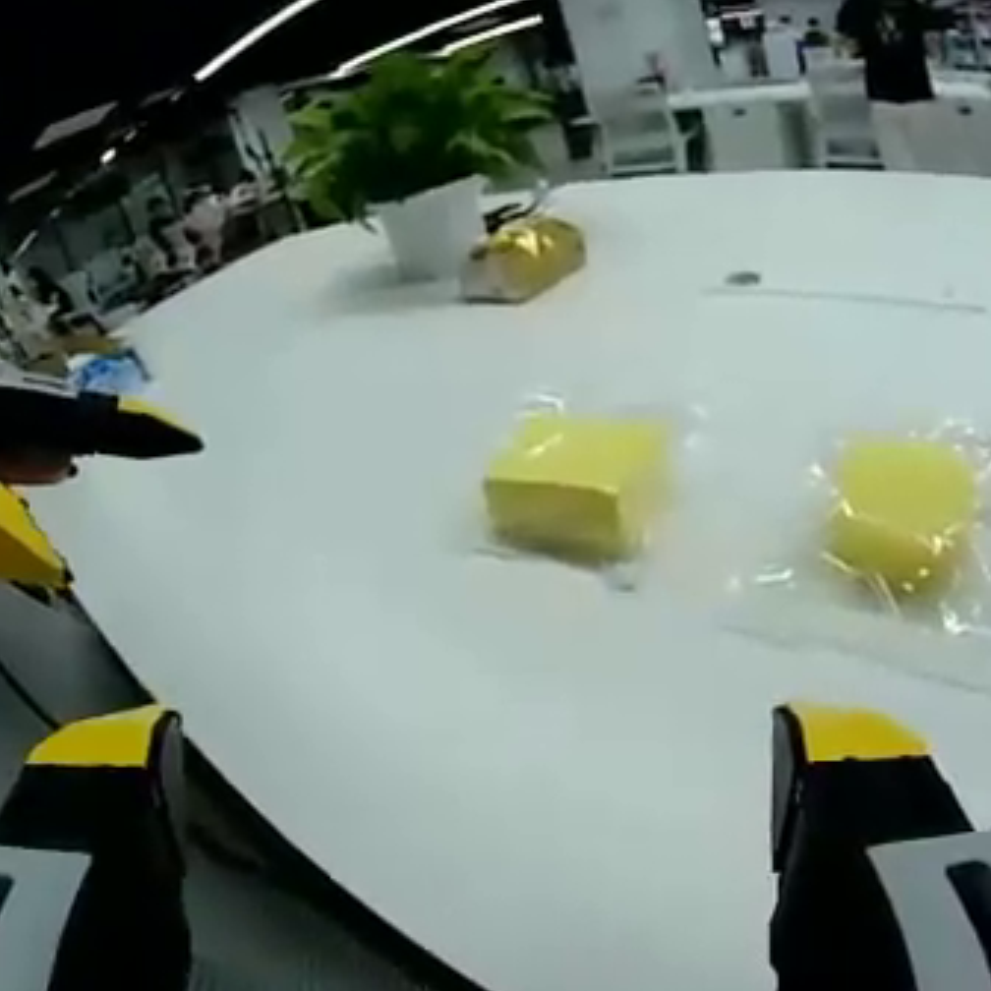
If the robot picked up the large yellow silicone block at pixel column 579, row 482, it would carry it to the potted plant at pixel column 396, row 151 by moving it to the left in the frame.
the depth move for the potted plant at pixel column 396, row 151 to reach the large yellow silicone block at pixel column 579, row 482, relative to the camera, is closer
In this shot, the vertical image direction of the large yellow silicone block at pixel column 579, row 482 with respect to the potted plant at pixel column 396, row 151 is down.
